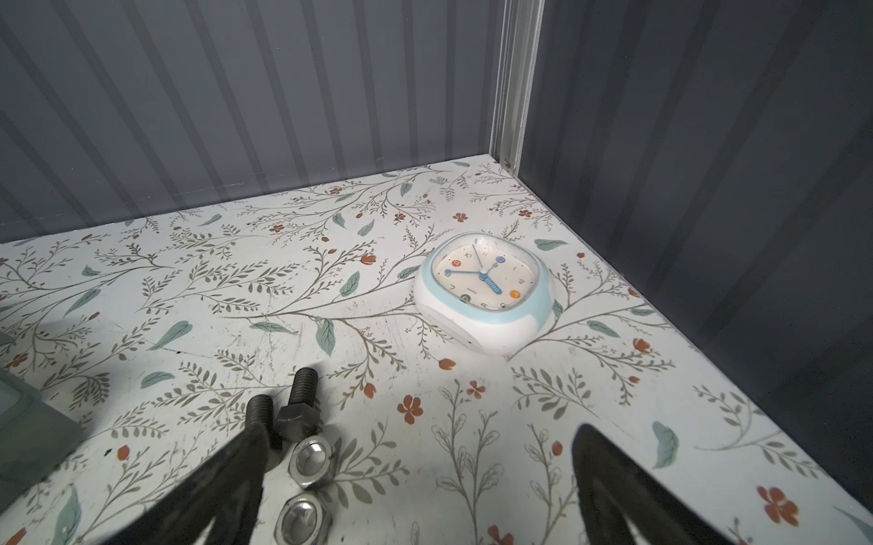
[request] How far left or right should I steer the arm to line up with the white-and-blue clock @ <487, 292>?
(A) left: 5.1 cm
(B) right: 5.1 cm
[reply] B
[request] How much farther forward along the gripper's pointing direction is the white-and-blue clock @ <487, 292> than the fingertips?
(A) 3.0 cm
(B) 6.3 cm
(C) 13.2 cm
(D) 1.4 cm
[reply] C
